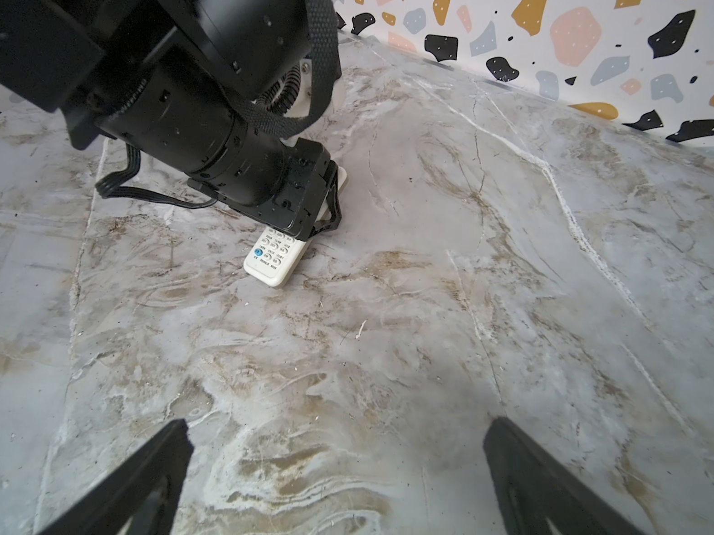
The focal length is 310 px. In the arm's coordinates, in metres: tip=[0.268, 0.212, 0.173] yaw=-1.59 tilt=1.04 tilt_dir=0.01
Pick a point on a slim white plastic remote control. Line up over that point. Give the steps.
Slim white plastic remote control: pixel (273, 259)
Going straight down, the gripper lands at: (347, 455)
Gap right in the picture ≈ -0.062 m
Gap up in the picture ≈ 0.142 m
Picture right, in the arm's axes = (cos(yaw), sin(yaw)) = (cos(-1.59), sin(-1.59)) = (-0.019, -1.000)
Picture up, in the arm's axes = (-sin(yaw), cos(yaw)) = (1.000, -0.019)
Move = gap right · picture right + gap up · picture up = -0.062 · (-0.019, -1.000) + 0.142 · (1.000, -0.019) = (0.143, 0.059) m
Goal = tip + move = (0.268, 0.212) + (0.143, 0.059) = (0.411, 0.271) m
Length of the move = √(0.143² + 0.059²) = 0.155 m
Lined up before moving (within 0.02 m)? 0.155 ≥ 0.02, so no
